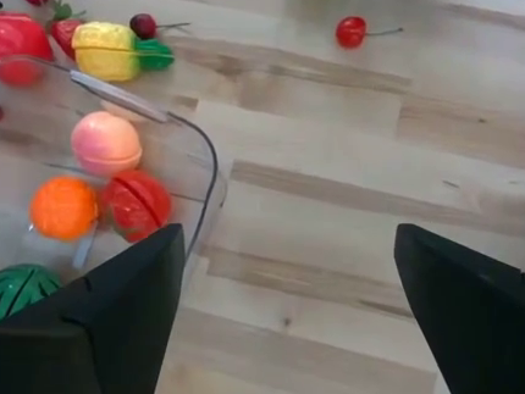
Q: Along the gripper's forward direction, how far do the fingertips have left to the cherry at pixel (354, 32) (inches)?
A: 10.0 inches
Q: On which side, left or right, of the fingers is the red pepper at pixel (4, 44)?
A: Left
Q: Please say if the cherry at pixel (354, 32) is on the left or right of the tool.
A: Right
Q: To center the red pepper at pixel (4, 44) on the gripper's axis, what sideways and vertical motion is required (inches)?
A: Left 9.0 inches, up 1.6 inches
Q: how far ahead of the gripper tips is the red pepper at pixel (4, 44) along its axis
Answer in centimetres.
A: 25.0 centimetres
